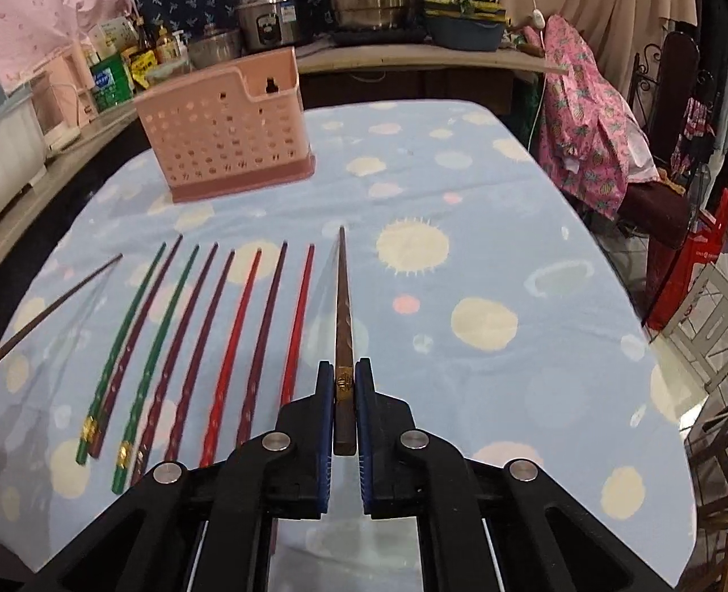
Relative to the camera, the spot at (534, 33) sits at a depth of 85.6 cm.
In this image, the depth of the spot at (542, 222) is roughly 29.7 cm.
Along the camera's viewing axis, the spot at (510, 116) is 92.1 cm out.
